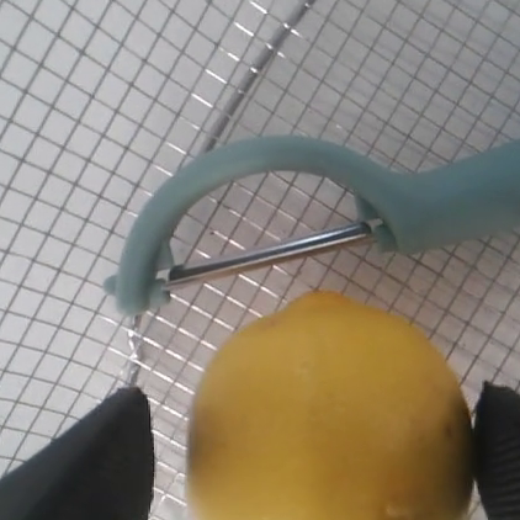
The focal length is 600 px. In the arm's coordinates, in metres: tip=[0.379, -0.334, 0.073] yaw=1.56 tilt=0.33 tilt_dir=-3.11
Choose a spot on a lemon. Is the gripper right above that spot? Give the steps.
Lemon: at (332, 444)
Going straight down, the gripper lands at: (314, 430)
Error right in the image: about 0.002 m
Error up in the image: about 0.004 m
Image right, in the arm's axes = (cos(yaw), sin(yaw)) = (cos(1.56), sin(1.56)) = (0.011, 1.000)
Image up, in the arm's axes = (-sin(yaw), cos(yaw)) = (-1.000, 0.011)
Move = error right * image right + error up * image up = 0.002 * (0.011, 1.000) + 0.004 * (-1.000, 0.011) = (-0.004, 0.002) m
Goal = tip + move = (0.379, -0.334) + (-0.004, 0.002) = (0.375, -0.332) m
Length of the move = sqrt((-0.004)^2 + 0.002^2) = 0.004 m
Lined up (within 0.02 m)? 0.004 < 0.02, so yes
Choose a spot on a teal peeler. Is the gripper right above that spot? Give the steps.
Teal peeler: at (507, 185)
Going straight down, the gripper lands at: (314, 430)
Error right in the image: about 0.040 m
Error up in the image: about 0.049 m
Image right, in the arm's axes = (cos(yaw), sin(yaw)) = (cos(1.56), sin(1.56)) = (0.011, 1.000)
Image up, in the arm's axes = (-sin(yaw), cos(yaw)) = (-1.000, 0.011)
Move = error right * image right + error up * image up = 0.040 * (0.011, 1.000) + 0.049 * (-1.000, 0.011) = (-0.049, 0.041) m
Goal = tip + move = (0.379, -0.334) + (-0.049, 0.041) = (0.330, -0.293) m
Length of the move = sqrt((-0.049)^2 + 0.041^2) = 0.064 m
Lined up (within 0.02 m)? 0.064 >= 0.02, so no
